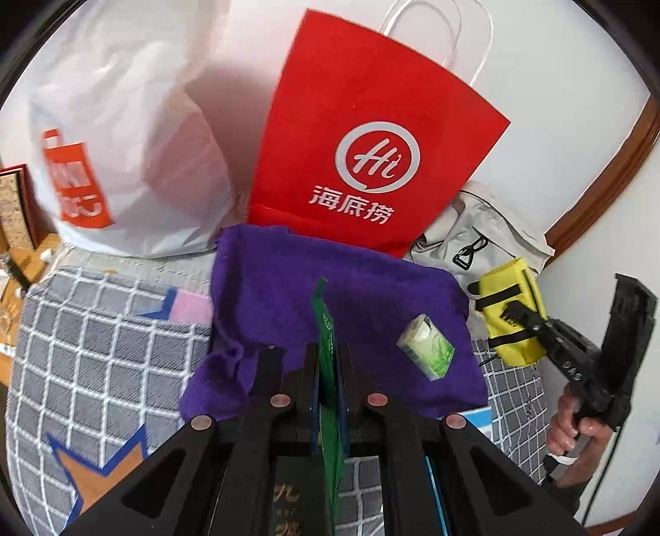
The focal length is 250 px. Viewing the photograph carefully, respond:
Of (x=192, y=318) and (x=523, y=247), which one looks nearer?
(x=192, y=318)

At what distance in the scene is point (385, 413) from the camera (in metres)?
0.067

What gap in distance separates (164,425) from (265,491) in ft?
0.649

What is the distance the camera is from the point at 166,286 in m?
0.236

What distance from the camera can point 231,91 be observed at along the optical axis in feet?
0.749

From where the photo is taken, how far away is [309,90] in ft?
0.545

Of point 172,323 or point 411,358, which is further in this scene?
point 411,358

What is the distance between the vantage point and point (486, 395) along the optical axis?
0.263m

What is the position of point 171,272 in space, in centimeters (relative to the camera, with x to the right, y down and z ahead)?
(-17.3, -1.6, 24.6)

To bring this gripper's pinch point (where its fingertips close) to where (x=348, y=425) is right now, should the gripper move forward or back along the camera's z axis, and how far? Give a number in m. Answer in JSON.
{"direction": "back", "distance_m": 0.064}

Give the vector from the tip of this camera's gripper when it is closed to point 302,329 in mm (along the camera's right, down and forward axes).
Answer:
(-25, 12, 141)

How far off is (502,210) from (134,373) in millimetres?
499

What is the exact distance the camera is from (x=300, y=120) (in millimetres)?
190

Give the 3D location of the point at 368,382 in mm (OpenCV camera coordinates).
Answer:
(15, 35, 87)

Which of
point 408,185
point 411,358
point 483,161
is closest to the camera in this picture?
point 408,185

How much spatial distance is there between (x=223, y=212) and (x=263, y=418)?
0.258 metres

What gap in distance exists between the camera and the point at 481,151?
20.8cm

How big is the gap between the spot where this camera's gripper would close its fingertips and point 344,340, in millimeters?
158

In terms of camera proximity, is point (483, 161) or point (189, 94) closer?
point (189, 94)

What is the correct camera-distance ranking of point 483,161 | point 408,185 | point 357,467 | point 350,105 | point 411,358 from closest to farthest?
point 350,105
point 357,467
point 408,185
point 411,358
point 483,161

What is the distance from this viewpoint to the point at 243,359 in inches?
8.88

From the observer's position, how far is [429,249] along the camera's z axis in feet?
1.270

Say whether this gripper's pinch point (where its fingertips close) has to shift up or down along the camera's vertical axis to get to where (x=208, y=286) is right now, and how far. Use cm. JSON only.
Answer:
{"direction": "up", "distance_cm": 3.5}

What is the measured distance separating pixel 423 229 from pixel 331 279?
0.459 ft

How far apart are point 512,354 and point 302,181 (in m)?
0.291

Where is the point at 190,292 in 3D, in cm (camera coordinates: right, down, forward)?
(-14.6, 0.6, 24.7)

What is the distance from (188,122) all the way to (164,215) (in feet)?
0.282
